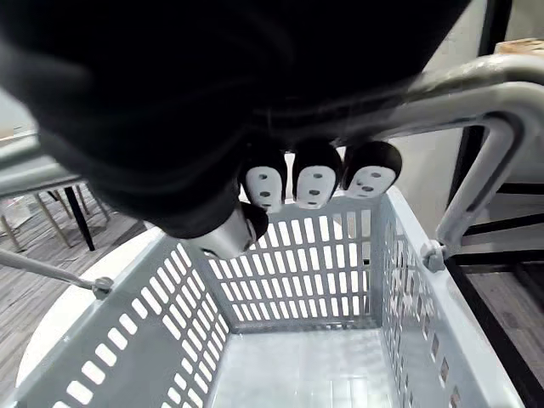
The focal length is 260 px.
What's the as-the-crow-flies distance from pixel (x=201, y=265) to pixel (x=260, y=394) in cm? 16.6 cm
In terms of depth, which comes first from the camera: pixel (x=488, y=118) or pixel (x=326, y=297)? Pixel (x=488, y=118)
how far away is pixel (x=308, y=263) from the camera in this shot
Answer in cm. 30.2 cm
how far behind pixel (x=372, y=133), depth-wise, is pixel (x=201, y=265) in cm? 24.9 cm
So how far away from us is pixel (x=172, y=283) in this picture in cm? 27.0 cm
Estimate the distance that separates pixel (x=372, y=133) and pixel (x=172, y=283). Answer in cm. 25.7 cm
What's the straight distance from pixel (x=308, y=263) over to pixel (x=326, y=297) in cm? 6.1 cm
